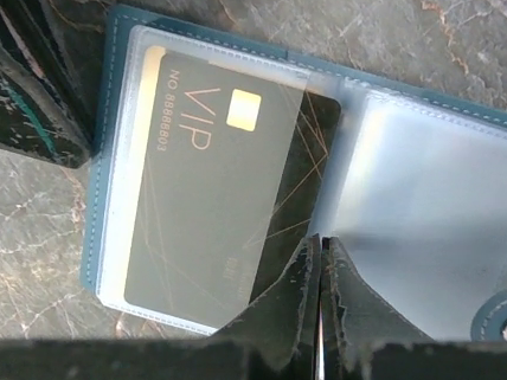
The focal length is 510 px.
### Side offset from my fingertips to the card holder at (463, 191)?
I'd say 4.0cm to the right.

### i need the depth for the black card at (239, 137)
Around 14.8cm.

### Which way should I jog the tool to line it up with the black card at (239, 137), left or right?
That's left.

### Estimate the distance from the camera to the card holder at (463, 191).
Looks like 14.4cm.

